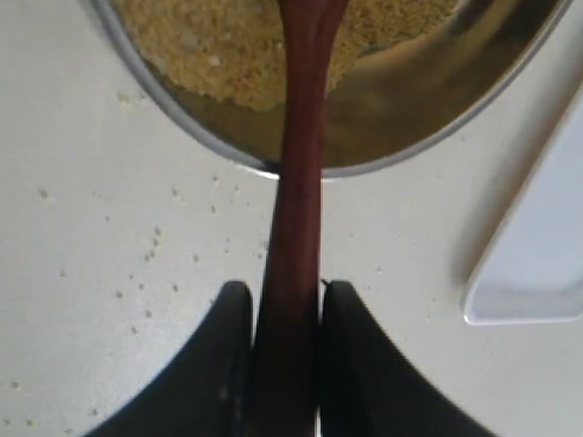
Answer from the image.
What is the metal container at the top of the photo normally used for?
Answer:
A round metal container like this is normally used to hold, mix or cook food.
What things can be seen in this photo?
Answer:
There is a dark reddish-brown wooden utensil handle, a round metal container with yellowish grainy food in it, scattered crumbs, a white object with a rounded corner, and dark gripper fingers.
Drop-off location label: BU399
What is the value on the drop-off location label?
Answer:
BU399
Pick the farther one: pixel [105, 105] or the wooden spoon at [299, 145].
Answer:
pixel [105, 105]
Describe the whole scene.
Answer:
A dark gripper holds a reddish-brown handle that reaches over a round metal container of yellowish, grainy food. Small crumbs are scattered on the pale surface below the container. A white object with a rounded corner sits at the right side.
